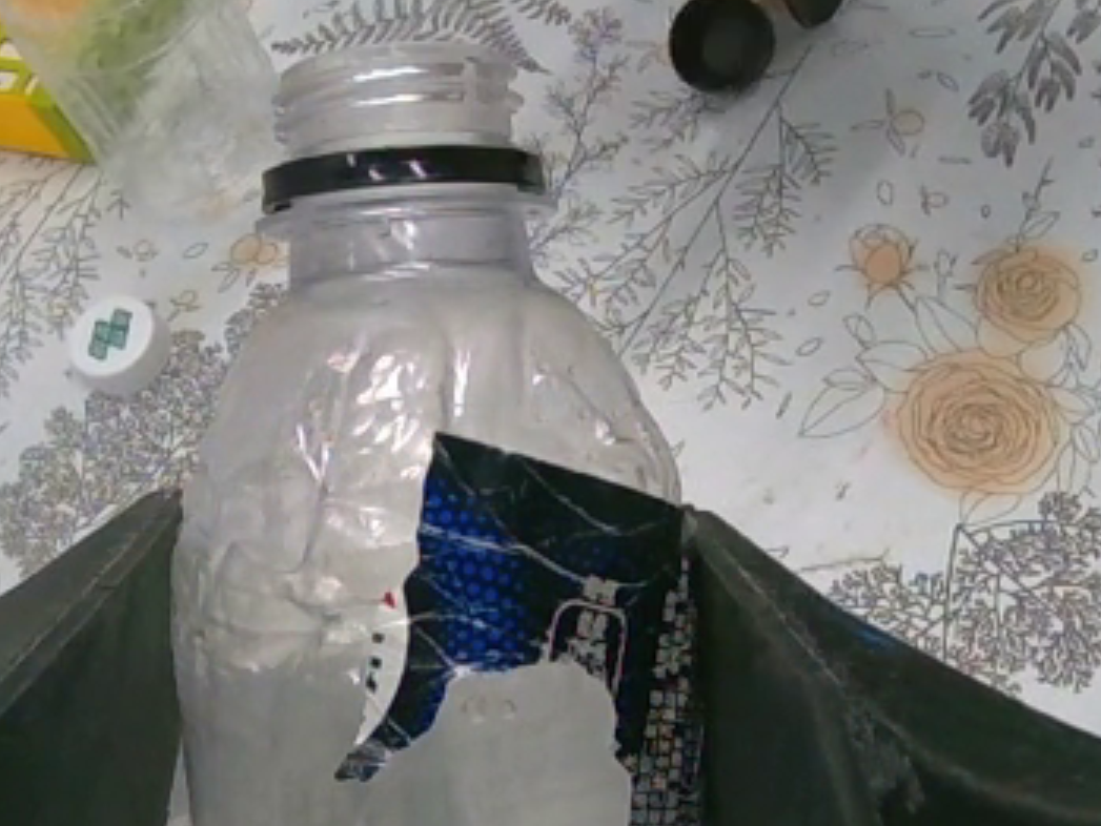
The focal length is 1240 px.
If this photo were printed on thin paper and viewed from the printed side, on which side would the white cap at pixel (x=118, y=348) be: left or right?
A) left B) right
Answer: A)
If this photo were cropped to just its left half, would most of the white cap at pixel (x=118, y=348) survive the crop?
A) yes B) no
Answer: A)
